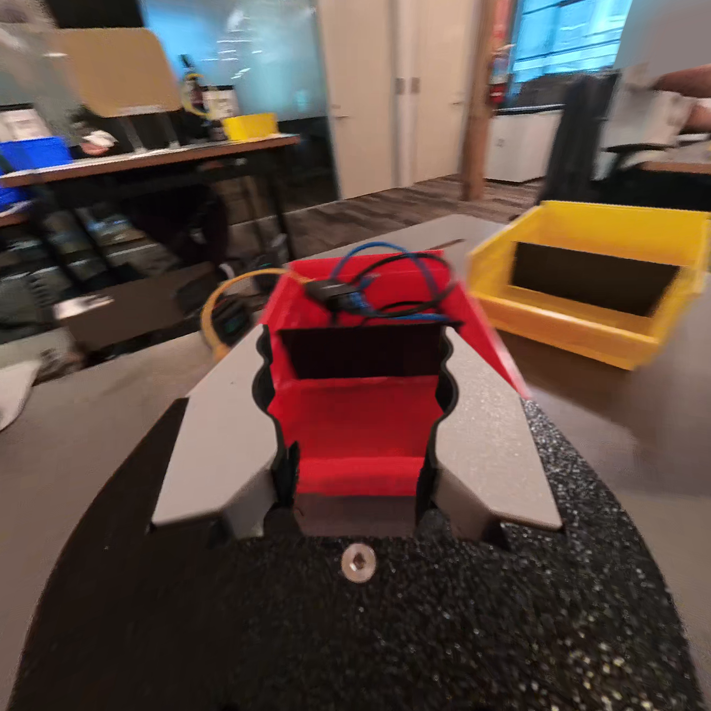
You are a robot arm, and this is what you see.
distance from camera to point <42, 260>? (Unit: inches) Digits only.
113.7

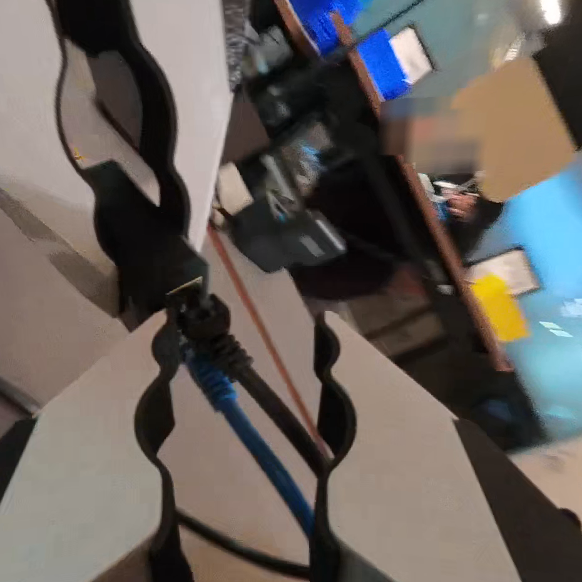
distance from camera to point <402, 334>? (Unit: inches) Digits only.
160.6

